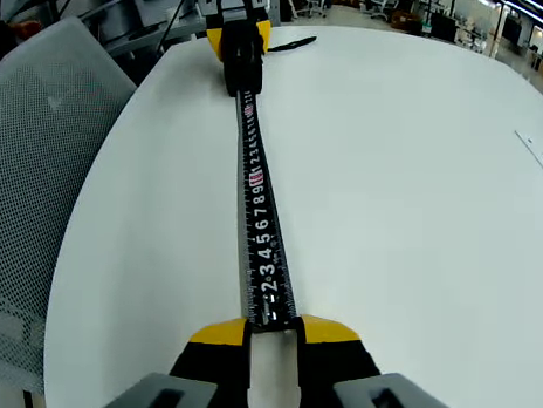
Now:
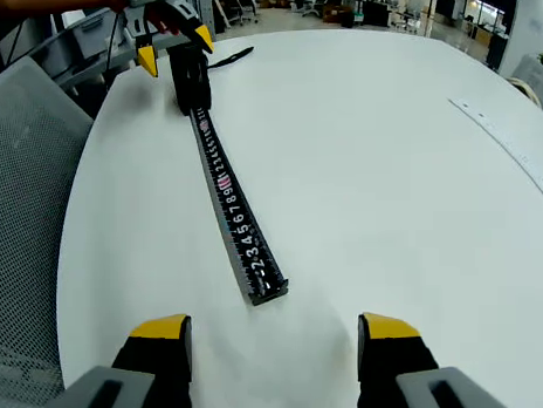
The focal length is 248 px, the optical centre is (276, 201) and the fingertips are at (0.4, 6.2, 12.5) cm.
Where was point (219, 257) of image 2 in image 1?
[229, 261]
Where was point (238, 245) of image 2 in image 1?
[253, 257]
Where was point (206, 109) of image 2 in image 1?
[254, 93]
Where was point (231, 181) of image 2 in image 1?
[263, 177]
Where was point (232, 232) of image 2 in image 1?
[249, 240]
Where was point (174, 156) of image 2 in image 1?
[212, 138]
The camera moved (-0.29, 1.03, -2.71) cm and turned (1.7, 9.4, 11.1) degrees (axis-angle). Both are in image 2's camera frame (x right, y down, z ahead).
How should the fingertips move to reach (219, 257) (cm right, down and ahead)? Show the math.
Same point in image 1: (229, 261)
Lens distortion: small
Without the rotation = (229, 261) rotated by (-1.7, -9.4, -11.1) degrees = (199, 284)
Disparity in y = 284 - 257 = 27 px
Pixels from centre = 284 - 201 = 83 px
Depth = (focal length * move down - pixels from centre * move ahead) / disparity = (248 * 1.03 - 83 * (-2.71)) / 27 = (255.44 - (-224.93)) / 27 = 480.37 / 27 = 17.8 cm
Right of the camera ≈ -4.3 cm
Down from the camera ≈ 4.2 cm
Offset = (right, down, depth) - fingertips = (-4.3, 4.2, 17.8) - (0.4, 6.2, 12.5) = (-4.7, -2.0, 5.3) cm
Between the fingers? no
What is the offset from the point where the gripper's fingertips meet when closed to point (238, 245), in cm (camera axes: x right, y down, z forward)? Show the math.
Same point in image 1: (253, 257)
Lens distortion: small
Without the rotation = (253, 257) rotated by (-1.7, -9.4, -11.1) degrees = (223, 274)
Disparity in y = 274 - 245 = 29 px
Pixels from centre = 274 - 201 = 73 px
Depth = (focal length * move down - pixels from centre * move ahead) / disparity = (248 * 1.03 - 73 * (-2.71)) / 29 = (255.44 - (-197.83)) / 29 = 453.27 / 29 = 15.6 cm
Right of the camera ≈ -2.5 cm
Down from the camera ≈ 2.9 cm
Offset = (right, down, depth) - fingertips = (-2.5, 2.9, 15.6) - (0.4, 6.2, 12.5) = (-2.9, -3.3, 3.1) cm
Between the fingers? no
